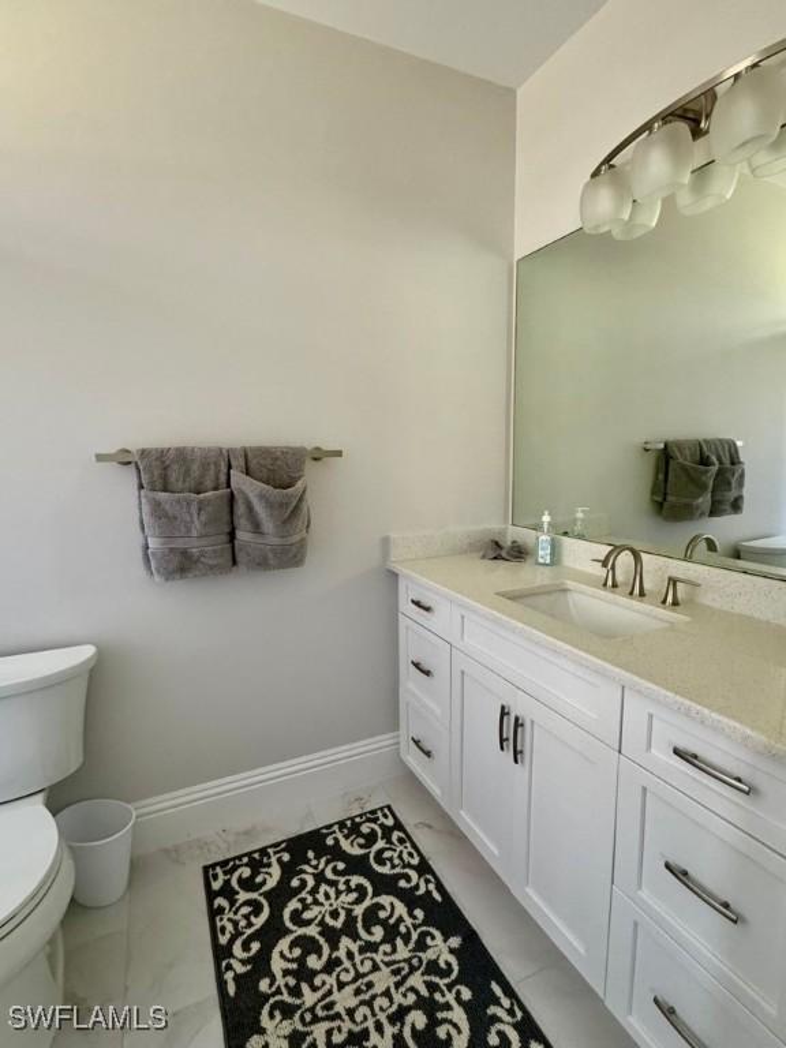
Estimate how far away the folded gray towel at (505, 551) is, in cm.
194.3
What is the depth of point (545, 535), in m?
1.867
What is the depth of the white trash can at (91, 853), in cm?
147.9
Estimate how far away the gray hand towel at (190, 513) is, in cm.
148.7
